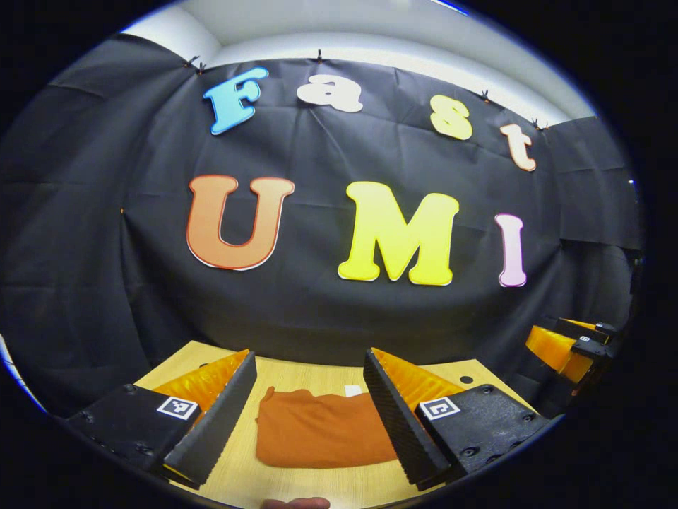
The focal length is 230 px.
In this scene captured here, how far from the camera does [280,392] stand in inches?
18.14

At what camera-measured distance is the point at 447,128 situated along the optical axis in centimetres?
61.1

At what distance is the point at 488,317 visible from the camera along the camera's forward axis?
2.093 feet

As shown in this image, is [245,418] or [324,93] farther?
[324,93]

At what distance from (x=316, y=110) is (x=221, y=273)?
61.7 cm

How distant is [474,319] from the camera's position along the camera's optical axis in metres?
0.630

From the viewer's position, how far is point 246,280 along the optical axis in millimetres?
558

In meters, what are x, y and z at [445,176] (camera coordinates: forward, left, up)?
(0.603, -0.332, 0.271)

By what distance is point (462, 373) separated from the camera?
1.973ft

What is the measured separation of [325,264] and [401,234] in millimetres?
222

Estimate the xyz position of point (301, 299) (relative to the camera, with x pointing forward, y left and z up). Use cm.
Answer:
(57.3, 9.6, -13.3)

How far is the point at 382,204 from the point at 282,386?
613 millimetres

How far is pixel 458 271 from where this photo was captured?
0.608 m

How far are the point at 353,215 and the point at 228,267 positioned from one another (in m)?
0.367

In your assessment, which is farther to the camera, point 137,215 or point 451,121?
point 451,121

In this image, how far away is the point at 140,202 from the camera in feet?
1.628

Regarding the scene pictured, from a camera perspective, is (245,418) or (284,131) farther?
(284,131)

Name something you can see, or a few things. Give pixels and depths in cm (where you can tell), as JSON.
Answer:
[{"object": "folded orange garment", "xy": [318, 431], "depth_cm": 33.4}, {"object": "small white tag", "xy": [353, 390], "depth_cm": 51.5}, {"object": "wooden table", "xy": [304, 484]}]
